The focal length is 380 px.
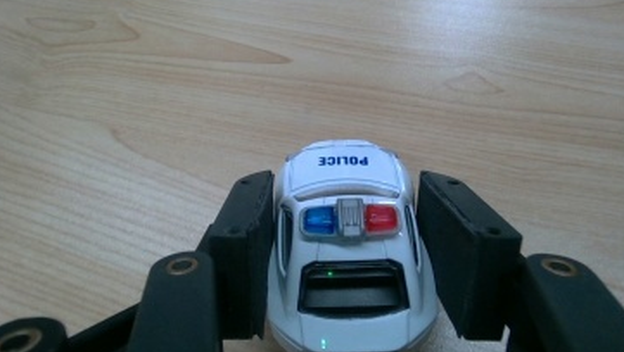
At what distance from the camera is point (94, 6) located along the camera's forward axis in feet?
0.602

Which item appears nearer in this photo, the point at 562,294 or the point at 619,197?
the point at 562,294

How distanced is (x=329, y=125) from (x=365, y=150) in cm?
4.8

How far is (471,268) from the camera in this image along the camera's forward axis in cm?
7.0

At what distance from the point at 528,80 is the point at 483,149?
0.039 meters

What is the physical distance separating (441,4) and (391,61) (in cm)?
4.2

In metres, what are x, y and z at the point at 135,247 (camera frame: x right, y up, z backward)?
(-0.057, -0.023, -0.122)

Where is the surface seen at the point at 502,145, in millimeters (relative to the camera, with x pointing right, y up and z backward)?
(67, 11, -131)

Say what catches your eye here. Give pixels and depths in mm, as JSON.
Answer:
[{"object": "white toy police car", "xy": [346, 233], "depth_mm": 66}, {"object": "wooden table", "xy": [121, 104], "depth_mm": 152}]

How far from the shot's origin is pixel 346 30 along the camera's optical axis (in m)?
0.163

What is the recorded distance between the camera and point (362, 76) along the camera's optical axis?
150mm

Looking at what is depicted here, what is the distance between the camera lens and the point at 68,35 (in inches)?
6.85

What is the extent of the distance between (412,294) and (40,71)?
0.180 metres

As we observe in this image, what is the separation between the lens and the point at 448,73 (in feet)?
0.487

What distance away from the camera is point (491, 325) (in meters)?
0.072

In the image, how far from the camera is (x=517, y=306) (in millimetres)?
68

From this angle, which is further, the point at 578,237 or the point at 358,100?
the point at 358,100

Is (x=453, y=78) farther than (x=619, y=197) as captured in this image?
Yes
